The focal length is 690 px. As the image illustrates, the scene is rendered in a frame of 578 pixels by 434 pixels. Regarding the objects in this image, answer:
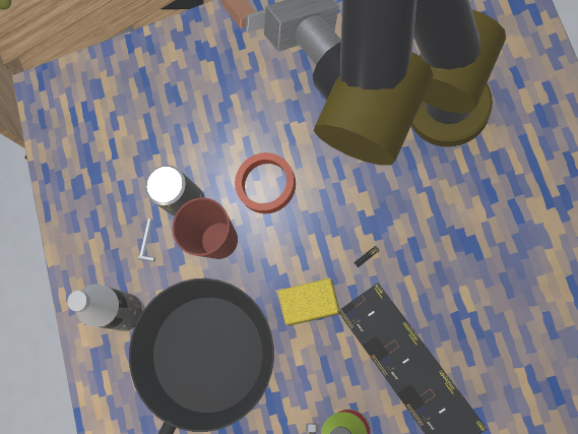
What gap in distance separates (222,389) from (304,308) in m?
0.19

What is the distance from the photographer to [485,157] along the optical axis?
1.12m

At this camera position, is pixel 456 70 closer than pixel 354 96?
No

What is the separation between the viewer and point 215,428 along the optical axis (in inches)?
41.41

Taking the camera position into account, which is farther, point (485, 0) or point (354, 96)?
point (485, 0)

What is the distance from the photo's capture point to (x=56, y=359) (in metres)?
1.97

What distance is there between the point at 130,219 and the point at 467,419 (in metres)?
0.68

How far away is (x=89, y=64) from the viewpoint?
128.3cm

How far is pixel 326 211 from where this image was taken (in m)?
1.15

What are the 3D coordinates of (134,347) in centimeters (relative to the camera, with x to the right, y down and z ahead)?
(-25.2, 21.2, 110.7)

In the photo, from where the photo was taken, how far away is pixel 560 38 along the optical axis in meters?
1.15

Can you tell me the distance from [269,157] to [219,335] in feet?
1.01

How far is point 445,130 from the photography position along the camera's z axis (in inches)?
43.64

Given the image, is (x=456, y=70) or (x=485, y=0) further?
(x=485, y=0)

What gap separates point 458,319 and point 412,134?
307 mm

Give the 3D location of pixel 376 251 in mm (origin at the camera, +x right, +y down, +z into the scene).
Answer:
(138, 55, 1110)

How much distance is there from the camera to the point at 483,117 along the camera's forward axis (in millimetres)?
1103
